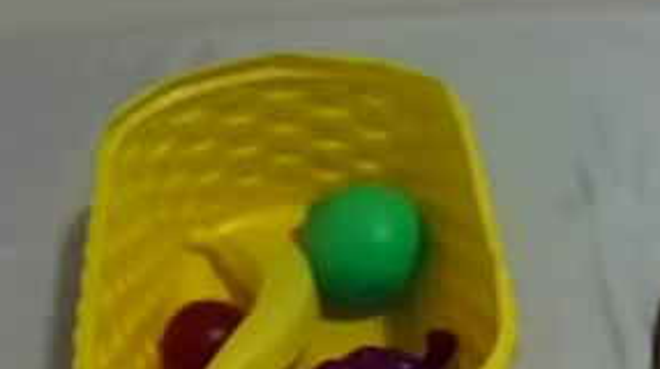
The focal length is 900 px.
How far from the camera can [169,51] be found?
25.45 inches

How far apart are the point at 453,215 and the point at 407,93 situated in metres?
0.070

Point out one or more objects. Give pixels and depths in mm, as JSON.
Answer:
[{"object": "small red fruit", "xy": [192, 340], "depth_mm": 433}, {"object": "green fruit", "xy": [363, 243], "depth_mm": 449}, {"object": "yellow basket", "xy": [130, 349], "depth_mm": 410}]

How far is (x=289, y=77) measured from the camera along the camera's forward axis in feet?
1.549

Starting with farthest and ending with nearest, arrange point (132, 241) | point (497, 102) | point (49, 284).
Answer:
point (497, 102)
point (49, 284)
point (132, 241)

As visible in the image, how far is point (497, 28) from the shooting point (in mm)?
641

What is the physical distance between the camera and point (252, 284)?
1.530 ft

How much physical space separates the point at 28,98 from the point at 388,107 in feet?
0.944

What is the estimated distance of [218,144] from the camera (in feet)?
1.597

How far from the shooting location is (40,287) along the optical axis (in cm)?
51.0

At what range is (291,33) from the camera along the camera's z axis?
0.655 meters

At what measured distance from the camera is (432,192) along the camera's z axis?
1.533 feet

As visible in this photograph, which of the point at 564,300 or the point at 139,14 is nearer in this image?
the point at 564,300

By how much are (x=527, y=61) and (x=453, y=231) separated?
0.731 ft

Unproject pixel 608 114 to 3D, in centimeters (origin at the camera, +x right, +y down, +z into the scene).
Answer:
(18.5, -4.7, 57.7)

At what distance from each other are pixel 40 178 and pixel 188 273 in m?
0.145

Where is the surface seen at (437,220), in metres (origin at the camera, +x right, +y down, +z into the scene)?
(0.056, 0.019, 0.462)

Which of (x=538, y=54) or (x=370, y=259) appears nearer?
(x=370, y=259)
